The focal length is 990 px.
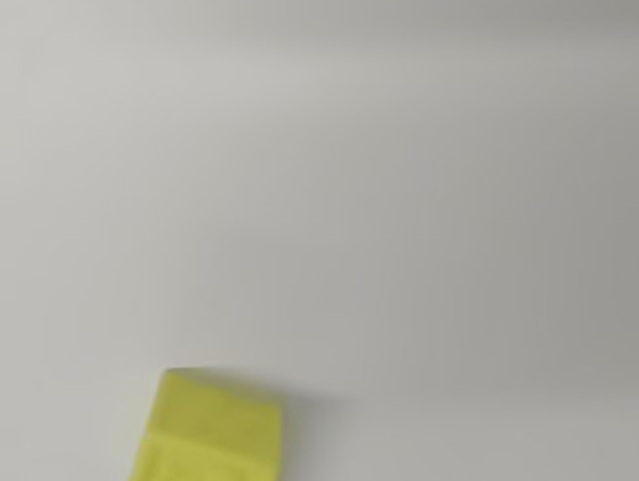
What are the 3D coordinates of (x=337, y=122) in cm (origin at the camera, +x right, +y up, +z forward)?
(0.7, 4.8, 40.0)

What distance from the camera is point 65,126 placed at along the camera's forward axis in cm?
39.8

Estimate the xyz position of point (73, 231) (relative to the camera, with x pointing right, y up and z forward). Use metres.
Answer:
(-0.102, 0.004, 0.410)

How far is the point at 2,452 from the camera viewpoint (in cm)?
43.6

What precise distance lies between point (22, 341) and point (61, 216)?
58mm

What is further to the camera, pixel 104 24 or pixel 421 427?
pixel 421 427

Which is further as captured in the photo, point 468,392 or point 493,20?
point 468,392

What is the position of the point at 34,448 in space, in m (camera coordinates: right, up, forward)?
(-0.125, -0.091, 0.436)

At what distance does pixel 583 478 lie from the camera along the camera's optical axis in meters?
0.446

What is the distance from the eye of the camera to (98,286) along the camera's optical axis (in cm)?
41.7

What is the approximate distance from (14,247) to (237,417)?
116mm

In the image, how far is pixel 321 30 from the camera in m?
0.390

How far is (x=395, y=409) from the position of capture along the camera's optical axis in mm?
436

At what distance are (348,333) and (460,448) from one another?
7.4 cm

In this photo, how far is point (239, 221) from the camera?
0.411m

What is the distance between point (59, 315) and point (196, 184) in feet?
0.269

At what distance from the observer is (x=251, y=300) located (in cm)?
42.0

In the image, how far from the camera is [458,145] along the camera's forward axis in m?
0.404

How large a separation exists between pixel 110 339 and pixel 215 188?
0.264ft

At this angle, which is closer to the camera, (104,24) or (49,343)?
(104,24)

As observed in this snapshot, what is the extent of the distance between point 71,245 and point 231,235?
6.7cm
